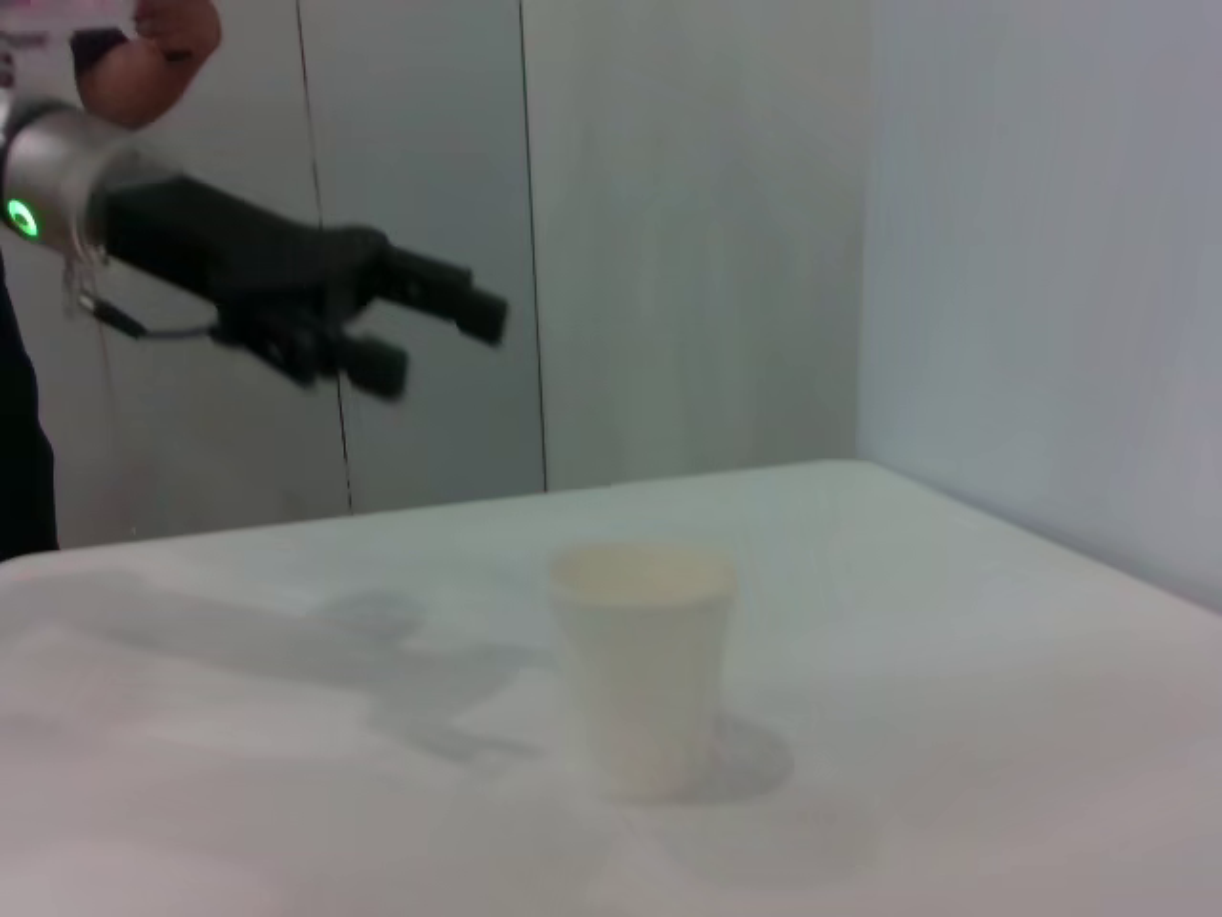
Quick check: width of the cup? Answer: 5.8cm
The cup is how far from the camera? Answer: 40.5cm
What's the end-to-end length of the cup? Answer: 9.6cm
